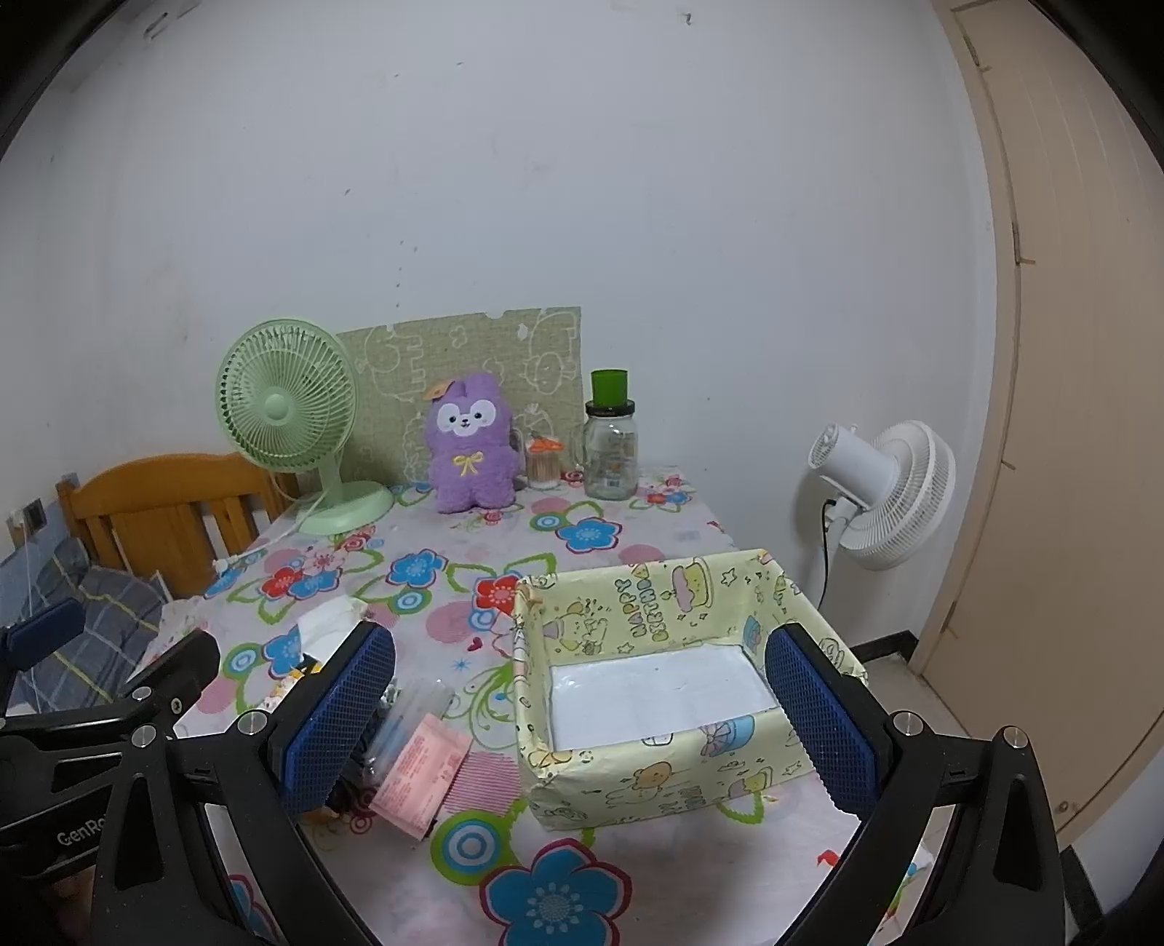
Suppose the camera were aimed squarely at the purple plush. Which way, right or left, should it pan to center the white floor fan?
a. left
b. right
b. right
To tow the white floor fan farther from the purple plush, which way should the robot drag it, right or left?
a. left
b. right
b. right
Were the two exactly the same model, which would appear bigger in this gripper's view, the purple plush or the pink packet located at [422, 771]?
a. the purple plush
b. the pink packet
b. the pink packet
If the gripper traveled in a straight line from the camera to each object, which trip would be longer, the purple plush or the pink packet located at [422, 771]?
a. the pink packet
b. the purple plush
b. the purple plush
